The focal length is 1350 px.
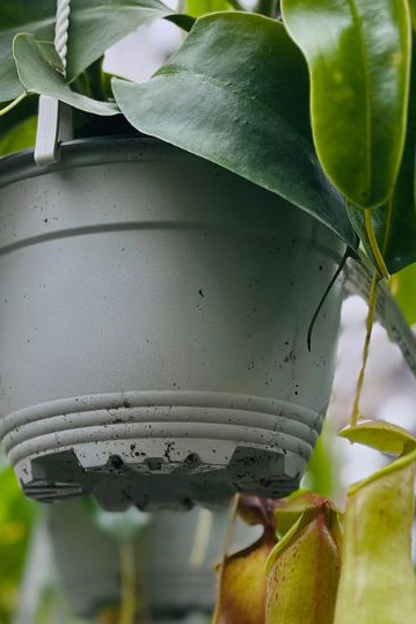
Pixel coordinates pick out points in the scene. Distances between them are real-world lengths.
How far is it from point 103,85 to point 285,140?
17 centimetres

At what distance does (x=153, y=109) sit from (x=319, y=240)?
0.37ft

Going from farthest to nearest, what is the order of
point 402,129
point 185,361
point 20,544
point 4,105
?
point 20,544, point 4,105, point 185,361, point 402,129

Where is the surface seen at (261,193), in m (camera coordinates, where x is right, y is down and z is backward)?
(0.02, -0.05, -0.60)

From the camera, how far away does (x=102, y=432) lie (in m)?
0.58

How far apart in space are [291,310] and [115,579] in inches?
26.8

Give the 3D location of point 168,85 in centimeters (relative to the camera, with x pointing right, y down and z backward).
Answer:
(-2, -9, -56)

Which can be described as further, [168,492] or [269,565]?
[168,492]

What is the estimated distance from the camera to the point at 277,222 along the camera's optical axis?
598 mm

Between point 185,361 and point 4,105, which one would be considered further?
point 4,105

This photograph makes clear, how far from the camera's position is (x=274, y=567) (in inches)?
19.6

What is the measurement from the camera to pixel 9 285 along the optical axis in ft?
2.03

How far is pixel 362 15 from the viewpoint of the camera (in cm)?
49

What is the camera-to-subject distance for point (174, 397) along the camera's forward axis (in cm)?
58

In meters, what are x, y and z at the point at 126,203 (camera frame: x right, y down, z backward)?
(-0.04, -0.05, -0.59)

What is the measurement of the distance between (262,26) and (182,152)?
68mm

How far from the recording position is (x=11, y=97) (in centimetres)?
60

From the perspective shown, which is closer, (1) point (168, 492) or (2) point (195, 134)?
(2) point (195, 134)

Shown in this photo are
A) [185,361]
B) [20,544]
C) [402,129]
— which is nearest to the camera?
[402,129]

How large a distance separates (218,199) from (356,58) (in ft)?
0.43

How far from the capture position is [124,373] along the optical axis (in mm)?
581

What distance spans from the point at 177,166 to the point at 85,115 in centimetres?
6

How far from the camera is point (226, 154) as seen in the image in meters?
0.53
